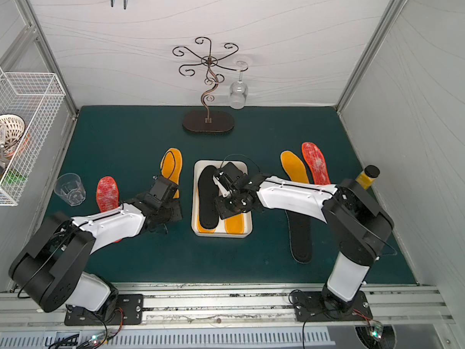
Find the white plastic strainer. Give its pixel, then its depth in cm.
(0, 135), 65.3 cm
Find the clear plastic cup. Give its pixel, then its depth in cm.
(69, 186), 95.7 cm
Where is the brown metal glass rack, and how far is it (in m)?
(196, 122), 1.176 m
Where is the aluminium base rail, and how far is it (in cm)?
(275, 307), 76.9 cm
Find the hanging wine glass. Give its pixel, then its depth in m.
(239, 92), 0.996 m
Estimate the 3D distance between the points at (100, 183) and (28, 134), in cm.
38.2
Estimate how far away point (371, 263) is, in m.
0.473
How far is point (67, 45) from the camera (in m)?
1.030
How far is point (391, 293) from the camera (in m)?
0.791
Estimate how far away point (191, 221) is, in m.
0.872
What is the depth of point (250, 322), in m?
0.736
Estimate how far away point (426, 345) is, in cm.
70.9
